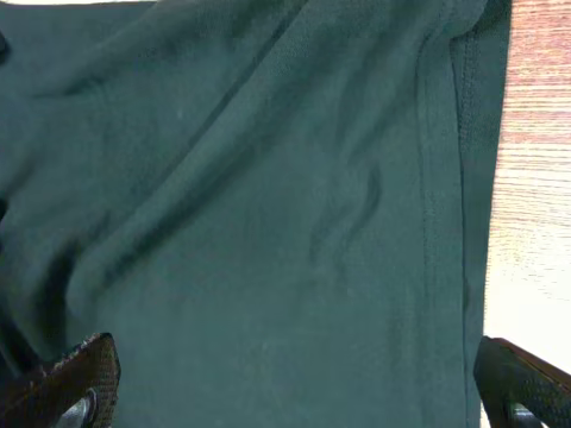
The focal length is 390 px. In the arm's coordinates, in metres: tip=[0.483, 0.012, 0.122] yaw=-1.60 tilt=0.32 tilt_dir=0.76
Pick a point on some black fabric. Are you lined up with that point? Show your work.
Black fabric: at (242, 144)
Where the gripper would land: (359, 228)
Offset right in the image ≈ -0.070 m
Offset up in the image ≈ 0.046 m
Image right, in the arm's axes = (cos(yaw), sin(yaw)) = (cos(-1.60), sin(-1.60)) = (-0.029, -1.000)
Image up, in the arm's axes = (-sin(yaw), cos(yaw)) = (1.000, -0.029)
Move = offset right · image right + offset up · image up = -0.070 · (-0.029, -1.000) + 0.046 · (1.000, -0.029) = (0.048, 0.069) m
Target = tip + move = (0.483, 0.012) + (0.048, 0.069) = (0.531, 0.081) m
Distance to move = √(0.048² + 0.069²) = 0.084 m
Lined up (within 0.02 m)? 0.084 ≥ 0.02, so no
